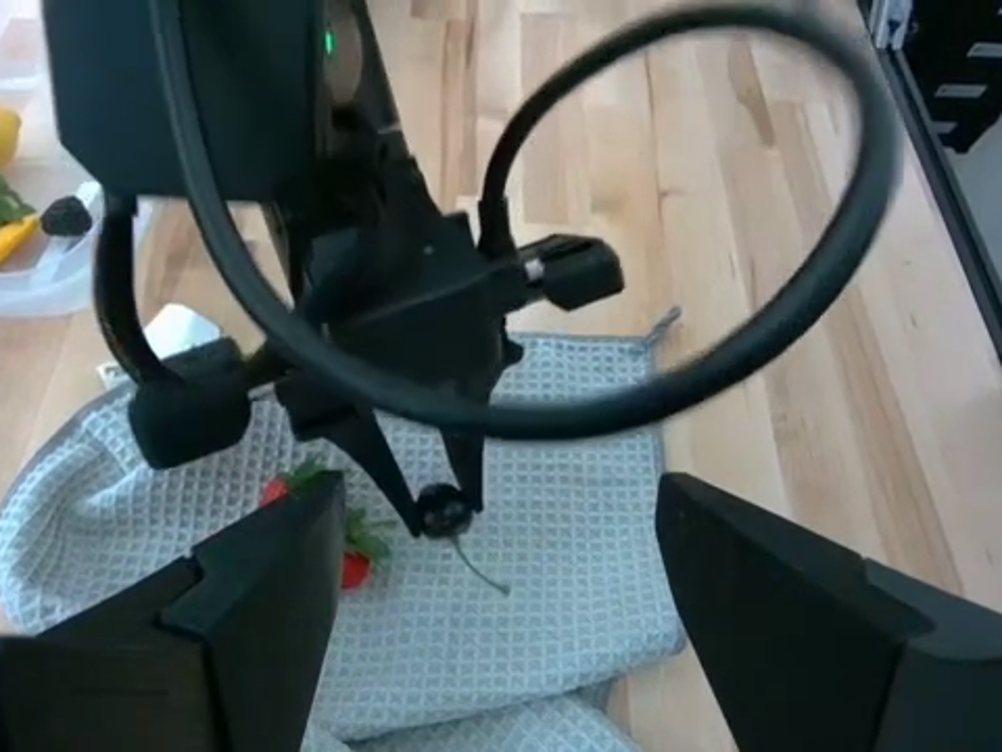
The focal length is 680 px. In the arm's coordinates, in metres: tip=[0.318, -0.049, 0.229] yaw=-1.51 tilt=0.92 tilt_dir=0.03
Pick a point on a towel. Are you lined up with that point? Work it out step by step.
Towel: at (581, 460)
Where the gripper would land if it went straight down: (447, 691)
Offset right in the image ~ 0.069 m
Offset up in the image ~ 0.111 m
Image right, in the arm's axes = (cos(yaw), sin(yaw)) = (cos(-1.51), sin(-1.51)) = (0.061, -0.998)
Image up, in the arm's axes = (-sin(yaw), cos(yaw)) = (0.998, 0.061)
Move = offset right * image right + offset up * image up = 0.069 * (0.061, -0.998) + 0.111 * (0.998, 0.061) = (0.115, -0.062) m
Goal = tip + move = (0.318, -0.049) + (0.115, -0.062) = (0.433, -0.111) m
Distance to move = sqrt(0.115**2 + (-0.062)**2) = 0.131 m
Lined up (within 0.02 m)? 0.131 >= 0.02, so no
